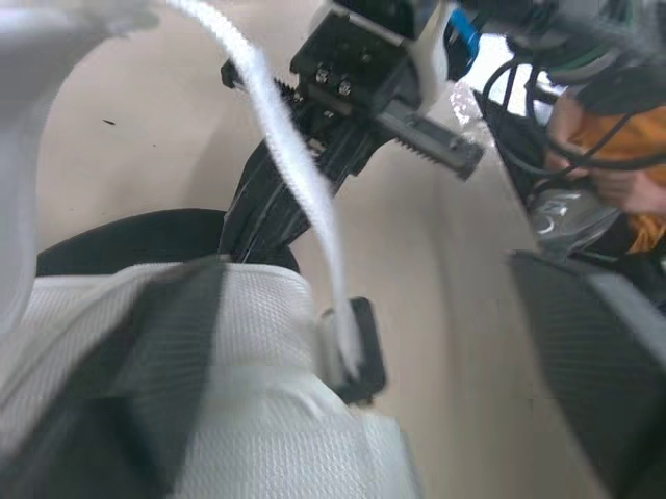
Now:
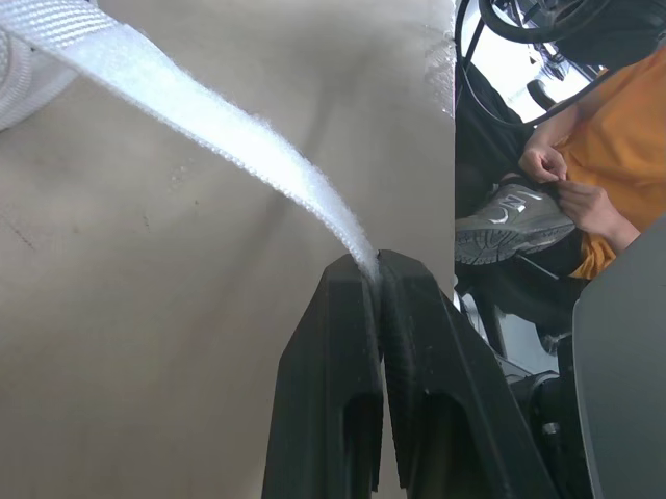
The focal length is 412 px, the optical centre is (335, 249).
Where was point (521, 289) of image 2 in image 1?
hidden
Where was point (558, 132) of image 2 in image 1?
[570, 126]
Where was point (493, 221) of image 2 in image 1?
[542, 232]
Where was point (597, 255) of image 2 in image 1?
[650, 228]
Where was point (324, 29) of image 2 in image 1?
[399, 171]
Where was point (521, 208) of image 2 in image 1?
[563, 210]
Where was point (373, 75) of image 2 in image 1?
[449, 195]
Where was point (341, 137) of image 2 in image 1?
[459, 271]
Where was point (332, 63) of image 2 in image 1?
[420, 202]
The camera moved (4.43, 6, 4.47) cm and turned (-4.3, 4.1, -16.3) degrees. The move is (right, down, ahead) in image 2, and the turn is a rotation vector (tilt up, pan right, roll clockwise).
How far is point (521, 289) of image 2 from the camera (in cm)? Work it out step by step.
In image 1: hidden, so can't triangulate
Depth by eye ~ 79.7 cm
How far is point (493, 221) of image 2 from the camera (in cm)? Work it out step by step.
In image 1: (542, 232)
Lens distortion: small
With the camera's turn undone = (542, 232) rotated by (4.3, -4.1, 16.3) degrees = (508, 255)
Disparity in y = 255 - 221 = 34 px
Pixels from centre = 255 - 249 = 6 px
Depth = (focal length * move down - pixels from centre * move ahead) / disparity = (412 * 6 - 6 * 4.47) / 34 = (2472 - 26.82) / 34 = 2445.18 / 34 = 71.9 cm
